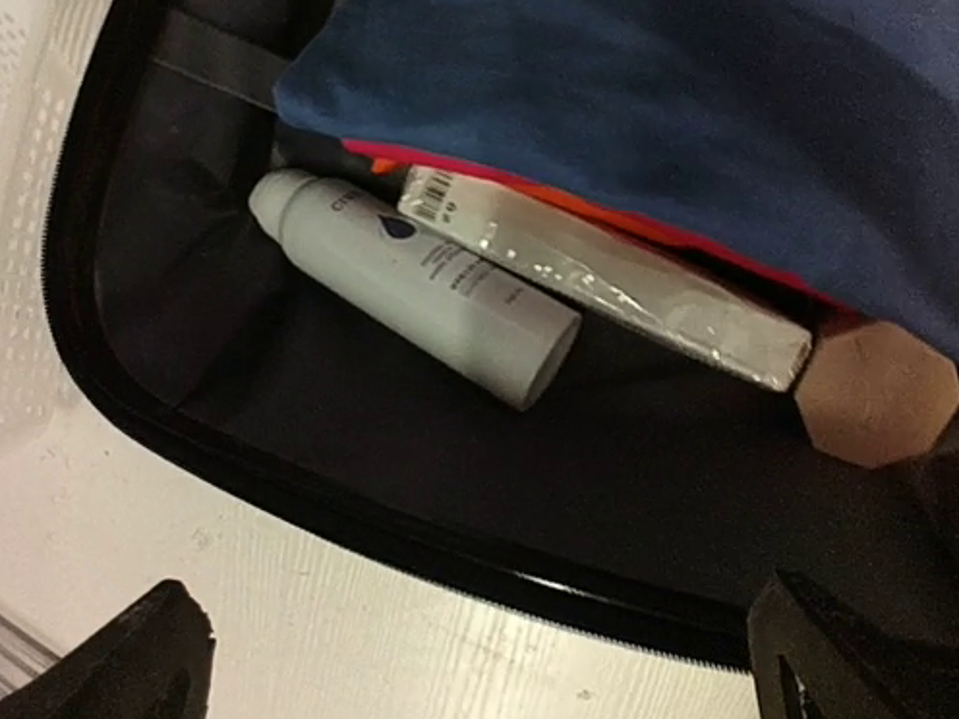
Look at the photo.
Would turning the camera right reduce the error in centring the blue cloth at (739,35)?
(A) no
(B) yes
B
If the photo were mistakenly rotated 180 degrees and then flipped left-to-right, which side of centre would the blue cloth at (739,35) be on, right or left?
(A) left
(B) right
B
